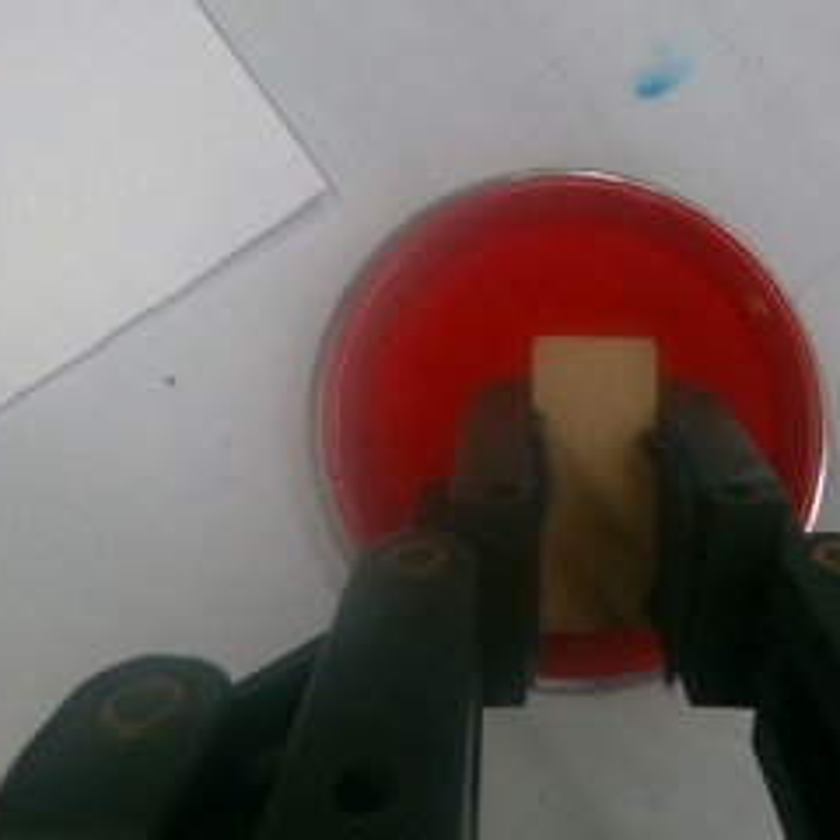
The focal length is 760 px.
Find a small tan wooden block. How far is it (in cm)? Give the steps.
Location: (593, 376)
Edge pixels: (595, 337), (595, 628)
Span in pixels = 628 − 337 = 291 px
Real span ≈ 3.5 cm
Depth = focal length × real span ÷ span in pixels = 760 × 3.5 ÷ 291 = 9.1 cm
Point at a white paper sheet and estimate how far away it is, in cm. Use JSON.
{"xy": [43, 152], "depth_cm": 12.3}
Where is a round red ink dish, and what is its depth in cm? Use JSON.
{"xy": [547, 253], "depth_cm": 12.0}
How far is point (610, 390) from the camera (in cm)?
9.3
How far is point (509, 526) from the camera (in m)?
0.075
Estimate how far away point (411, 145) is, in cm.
13.1
